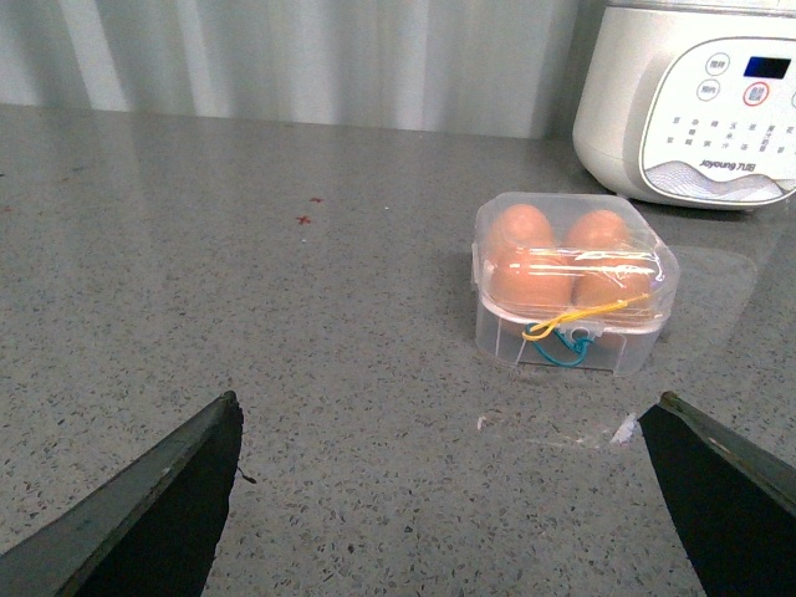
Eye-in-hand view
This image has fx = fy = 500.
Is the egg at pixel (531, 280) more than 2 inches wide, edge to edge? Answer: No.
Tell me how far into the scene the egg at pixel (531, 280) sits, measured from the camera. No need to be exact. Answer: 10 inches or so.
